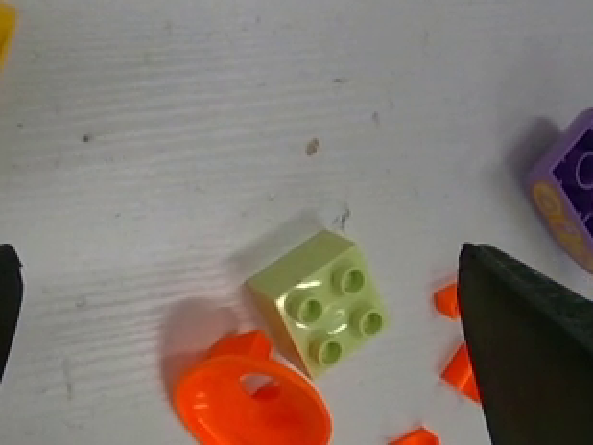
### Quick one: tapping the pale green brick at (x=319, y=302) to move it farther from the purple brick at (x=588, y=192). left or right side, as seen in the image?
Right.

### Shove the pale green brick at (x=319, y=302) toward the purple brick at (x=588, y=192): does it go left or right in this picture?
Right.

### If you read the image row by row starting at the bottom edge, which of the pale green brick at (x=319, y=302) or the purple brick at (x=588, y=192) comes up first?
The pale green brick.

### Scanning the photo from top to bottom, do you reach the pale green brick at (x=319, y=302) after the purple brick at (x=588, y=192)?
Yes.

